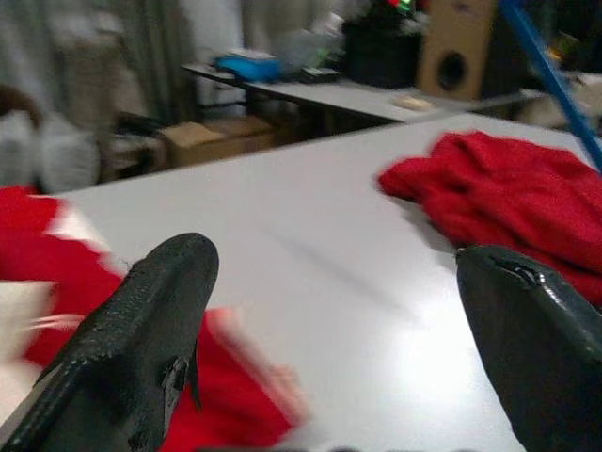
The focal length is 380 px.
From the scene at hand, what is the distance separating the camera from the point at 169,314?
0.070 metres

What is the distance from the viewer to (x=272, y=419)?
0.193 metres

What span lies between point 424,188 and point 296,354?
0.291 meters

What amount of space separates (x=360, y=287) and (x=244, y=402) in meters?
0.181

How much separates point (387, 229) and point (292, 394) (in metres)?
0.252

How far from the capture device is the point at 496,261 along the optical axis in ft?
0.268

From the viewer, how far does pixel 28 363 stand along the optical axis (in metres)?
0.199

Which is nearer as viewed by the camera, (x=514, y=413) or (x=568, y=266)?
(x=514, y=413)

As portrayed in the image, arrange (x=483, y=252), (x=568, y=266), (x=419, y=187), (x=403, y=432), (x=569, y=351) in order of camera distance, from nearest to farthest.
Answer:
(x=569, y=351) < (x=483, y=252) < (x=403, y=432) < (x=568, y=266) < (x=419, y=187)

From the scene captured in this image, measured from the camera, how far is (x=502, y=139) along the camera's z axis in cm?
50.7

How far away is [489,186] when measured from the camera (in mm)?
395

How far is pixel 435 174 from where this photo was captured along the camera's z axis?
47.6cm

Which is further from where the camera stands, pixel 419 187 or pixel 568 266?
pixel 419 187

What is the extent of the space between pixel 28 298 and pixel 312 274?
224 mm

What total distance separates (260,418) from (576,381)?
165mm

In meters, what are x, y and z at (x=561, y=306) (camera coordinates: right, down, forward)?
(0.044, 0.014, 0.065)

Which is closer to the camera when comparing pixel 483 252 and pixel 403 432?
pixel 483 252

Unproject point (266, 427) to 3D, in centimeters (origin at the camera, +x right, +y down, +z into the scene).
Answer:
(-1.9, 10.3, 19.2)

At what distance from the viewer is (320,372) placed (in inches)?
10.20

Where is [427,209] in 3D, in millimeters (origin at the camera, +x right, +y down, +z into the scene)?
(144, -18, 441)

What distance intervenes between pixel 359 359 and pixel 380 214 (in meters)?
0.245

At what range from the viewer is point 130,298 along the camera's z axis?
0.066 m

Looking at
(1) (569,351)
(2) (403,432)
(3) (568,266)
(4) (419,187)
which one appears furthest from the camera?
(4) (419,187)
